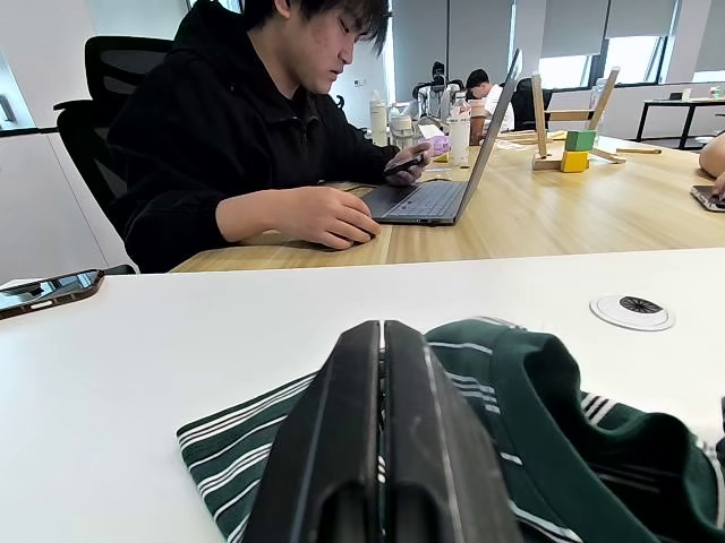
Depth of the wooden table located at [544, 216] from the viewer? 49 cm
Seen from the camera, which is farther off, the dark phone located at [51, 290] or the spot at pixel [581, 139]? the spot at pixel [581, 139]
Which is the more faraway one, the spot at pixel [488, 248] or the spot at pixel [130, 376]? the spot at pixel [488, 248]
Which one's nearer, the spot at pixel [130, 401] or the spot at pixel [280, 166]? the spot at pixel [130, 401]
